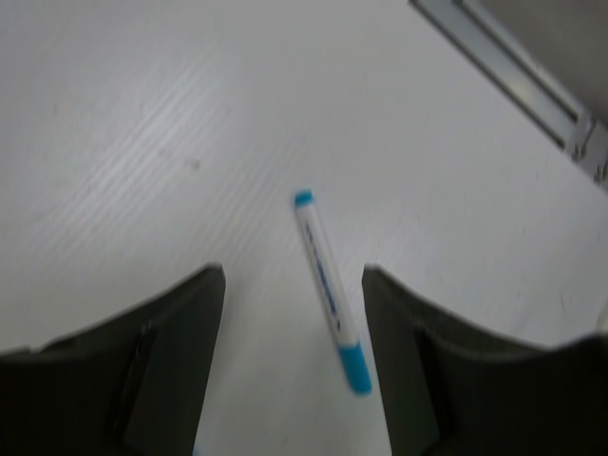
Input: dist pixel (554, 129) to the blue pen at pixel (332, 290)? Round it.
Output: 22 centimeters
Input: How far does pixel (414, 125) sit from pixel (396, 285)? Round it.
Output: 16 centimeters
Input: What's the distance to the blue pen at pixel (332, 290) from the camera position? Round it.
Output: 21 centimeters
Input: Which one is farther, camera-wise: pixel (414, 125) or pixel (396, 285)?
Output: pixel (414, 125)
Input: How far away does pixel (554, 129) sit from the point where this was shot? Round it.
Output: 29 centimeters
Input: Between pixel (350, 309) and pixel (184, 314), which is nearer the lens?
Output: pixel (184, 314)
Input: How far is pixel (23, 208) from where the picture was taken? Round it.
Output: 18 centimeters
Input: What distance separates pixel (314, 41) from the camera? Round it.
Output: 22 centimeters
